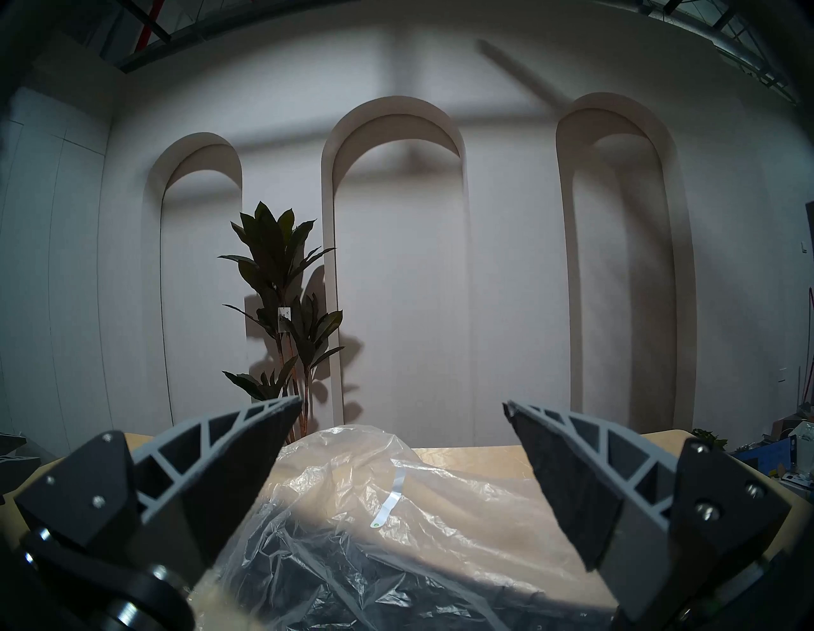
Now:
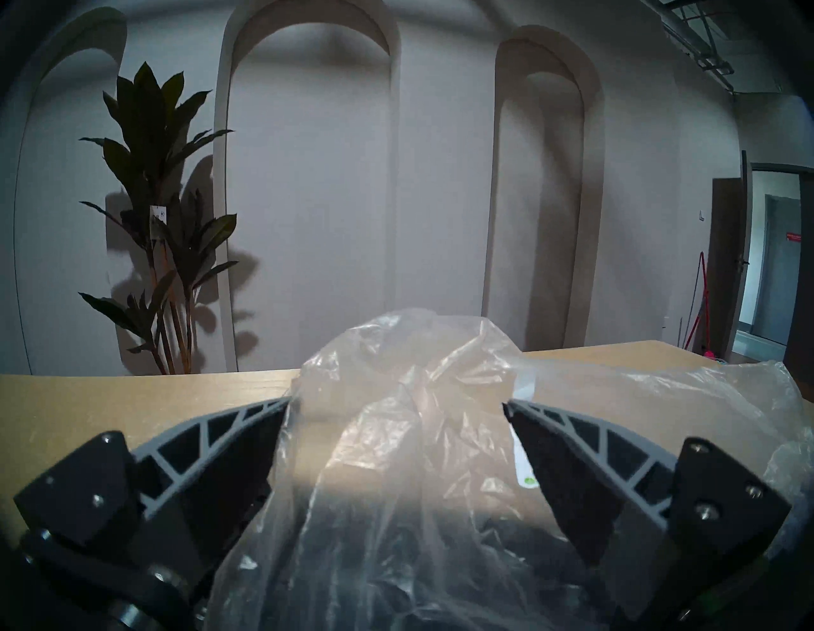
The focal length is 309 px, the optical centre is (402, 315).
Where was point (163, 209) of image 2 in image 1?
[288, 309]
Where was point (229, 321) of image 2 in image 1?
[339, 393]
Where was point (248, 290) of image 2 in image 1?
[354, 368]
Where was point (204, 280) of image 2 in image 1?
[319, 361]
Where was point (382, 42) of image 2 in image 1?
[452, 147]
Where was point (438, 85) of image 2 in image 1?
[503, 178]
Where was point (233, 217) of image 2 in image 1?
[340, 312]
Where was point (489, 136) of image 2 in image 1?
[558, 214]
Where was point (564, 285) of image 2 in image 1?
[668, 348]
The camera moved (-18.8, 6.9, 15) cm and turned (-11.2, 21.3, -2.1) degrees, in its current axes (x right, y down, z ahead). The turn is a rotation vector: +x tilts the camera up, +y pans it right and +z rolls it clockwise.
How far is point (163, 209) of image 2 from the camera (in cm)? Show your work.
Match in image 1: (288, 309)
Lens distortion: too large to triangulate
Depth ≈ 104.6 cm
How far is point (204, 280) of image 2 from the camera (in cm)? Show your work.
Match in image 1: (319, 361)
Lens distortion: too large to triangulate
Depth ≈ 124.3 cm
